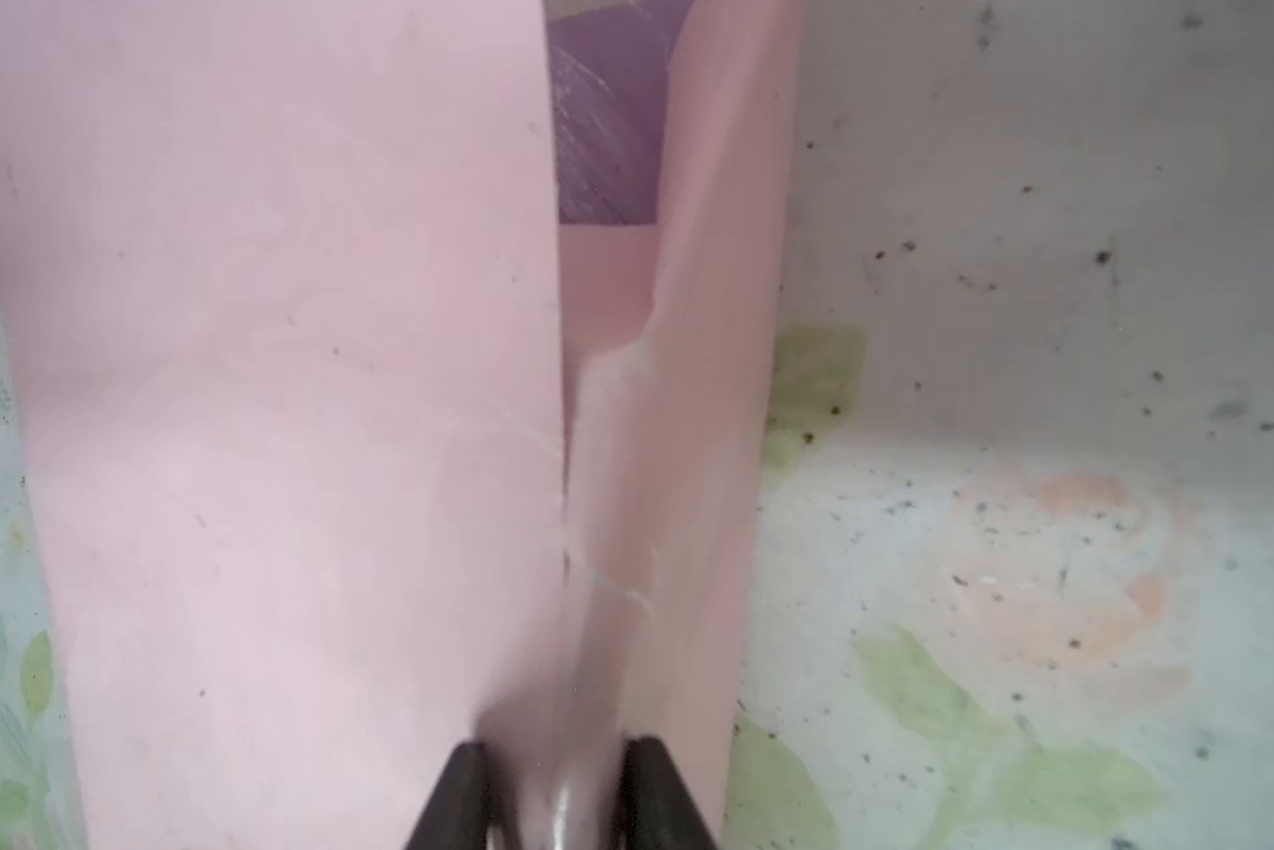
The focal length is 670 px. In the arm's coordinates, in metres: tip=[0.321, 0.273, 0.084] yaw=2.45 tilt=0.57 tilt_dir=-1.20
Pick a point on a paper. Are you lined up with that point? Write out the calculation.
Paper: pixel (297, 286)
Spot straight below the gripper: (550, 777)
Offset right in the picture ~ -0.035 m
Offset up in the picture ~ 0.063 m
Picture right, in the arm's axes = (cos(yaw), sin(yaw)) = (cos(2.45), sin(2.45)) = (-0.770, 0.638)
Picture up, in the arm's axes = (-sin(yaw), cos(yaw)) = (-0.638, -0.770)
Move = offset right * picture right + offset up * picture up = -0.035 * (-0.770, 0.638) + 0.063 * (-0.638, -0.770) = (-0.013, -0.071) m
Goal = tip + move = (0.321, 0.273) + (-0.013, -0.071) = (0.308, 0.202) m
Distance to move = sqrt((-0.013)**2 + (-0.071)**2) = 0.072 m
Lined up (within 0.02 m)? 0.072 >= 0.02, so no
